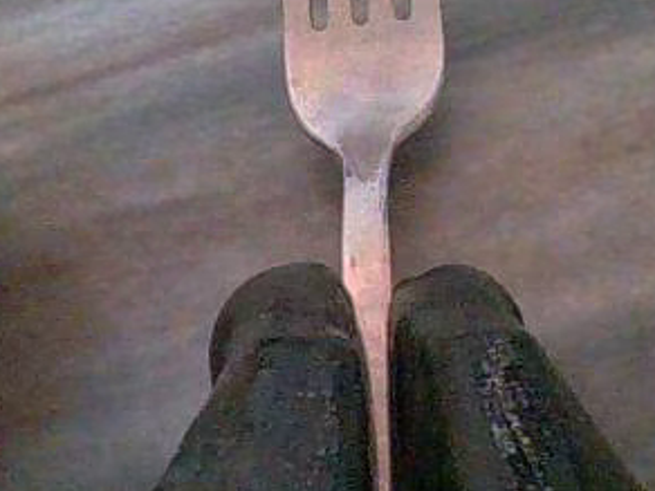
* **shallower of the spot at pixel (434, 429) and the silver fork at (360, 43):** The spot at pixel (434, 429)
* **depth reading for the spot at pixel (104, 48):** 15.8 cm
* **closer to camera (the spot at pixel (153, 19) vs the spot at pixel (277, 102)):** The spot at pixel (277, 102)
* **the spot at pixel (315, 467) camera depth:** 6.4 cm
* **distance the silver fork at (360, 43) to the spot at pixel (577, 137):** 3.6 cm
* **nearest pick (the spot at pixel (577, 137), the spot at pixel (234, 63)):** The spot at pixel (577, 137)
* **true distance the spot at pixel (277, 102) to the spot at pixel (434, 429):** 7.4 cm
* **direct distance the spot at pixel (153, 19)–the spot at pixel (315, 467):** 11.6 cm
